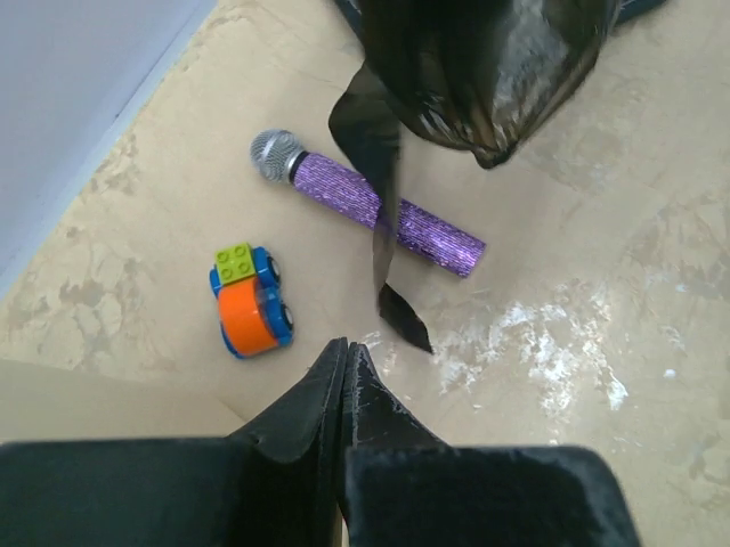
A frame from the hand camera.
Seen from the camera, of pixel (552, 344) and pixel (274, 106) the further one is pixel (274, 106).
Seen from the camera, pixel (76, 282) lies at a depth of 446 millimeters.
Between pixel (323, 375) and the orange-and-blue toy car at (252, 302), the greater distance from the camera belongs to the orange-and-blue toy car at (252, 302).
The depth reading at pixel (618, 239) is 403 millimeters.
